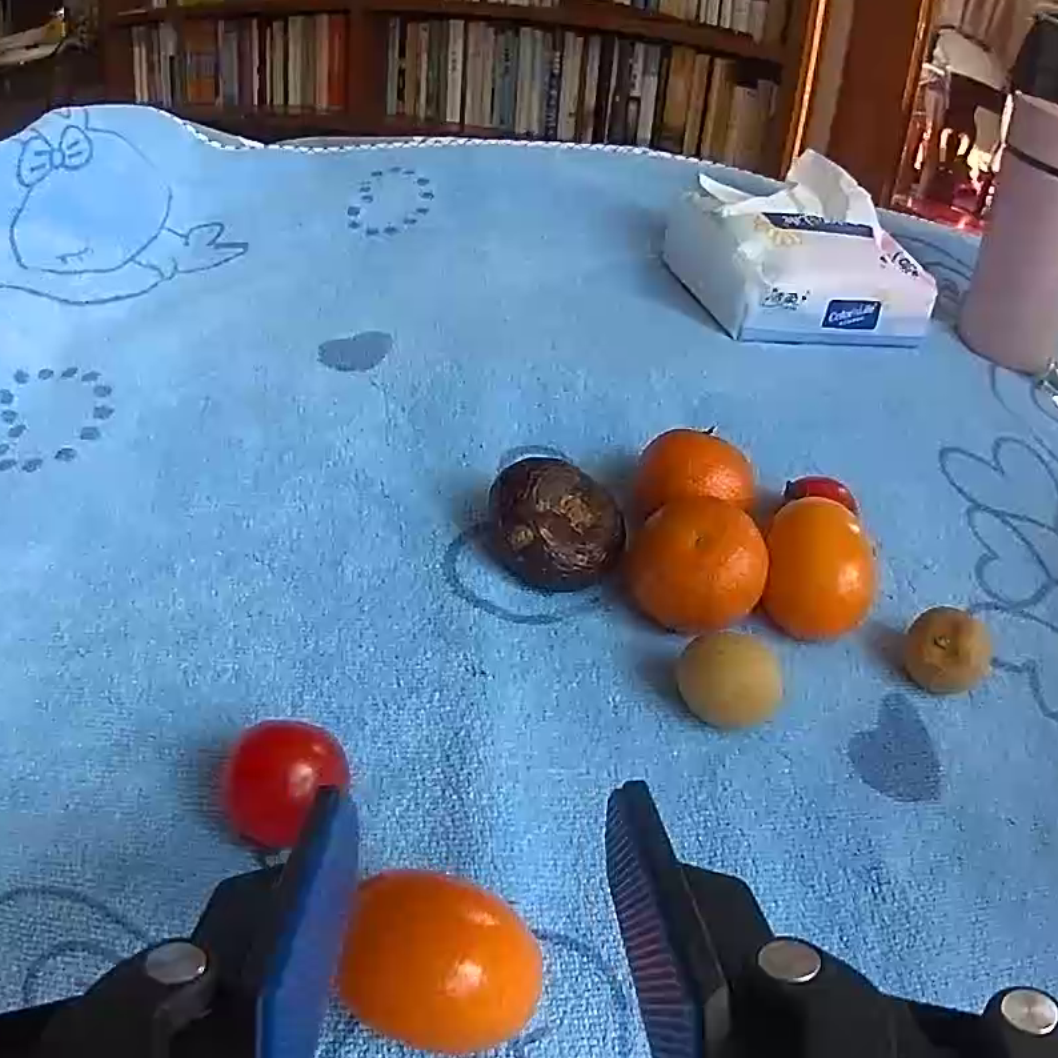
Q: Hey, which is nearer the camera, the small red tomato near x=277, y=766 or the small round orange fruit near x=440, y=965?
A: the small round orange fruit
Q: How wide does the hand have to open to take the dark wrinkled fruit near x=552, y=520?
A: ~4.0 centimetres
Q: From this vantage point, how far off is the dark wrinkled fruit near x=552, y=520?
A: ~23.3 centimetres
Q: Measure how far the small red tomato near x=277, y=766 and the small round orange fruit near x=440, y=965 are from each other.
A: ~5.8 centimetres
